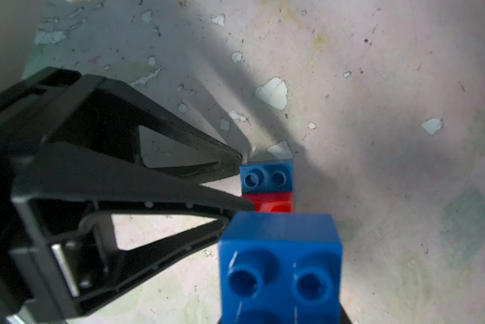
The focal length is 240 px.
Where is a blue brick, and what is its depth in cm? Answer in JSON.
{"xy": [265, 177], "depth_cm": 14.0}
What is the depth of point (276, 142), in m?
0.16
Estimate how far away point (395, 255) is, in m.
0.16
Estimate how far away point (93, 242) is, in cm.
9.0
